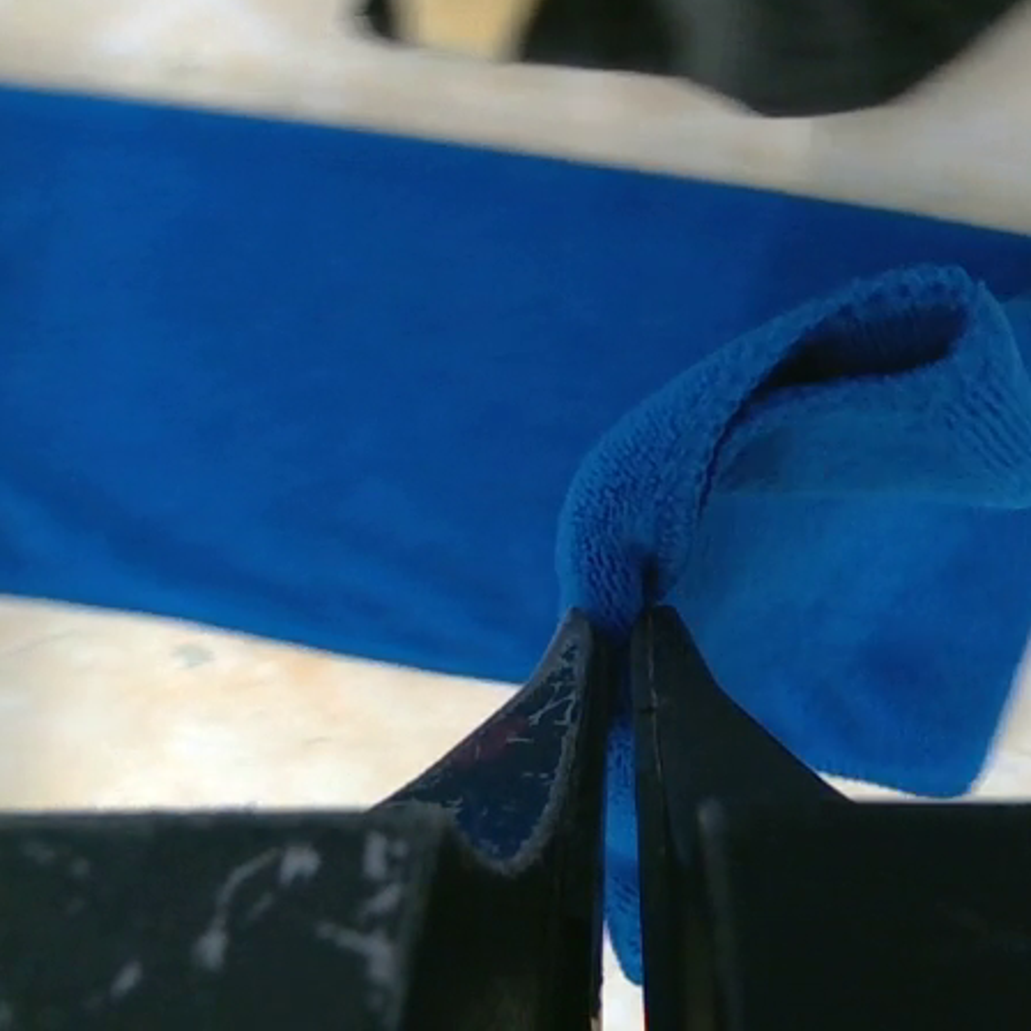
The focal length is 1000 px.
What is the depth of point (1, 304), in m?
0.29
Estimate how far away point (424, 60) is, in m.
0.27
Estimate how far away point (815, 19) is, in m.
0.22
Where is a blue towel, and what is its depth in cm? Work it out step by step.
Position in the image: (215, 362)
Edges: (367, 653), (448, 146)
Size in the image = √((448 − 367)² + (653 − 146)²) = 513 px
Real size ≈ 14.9 cm
Distance = focal length × real size ÷ size in the image = 1000 × 14.9 ÷ 513 = 29.0 cm
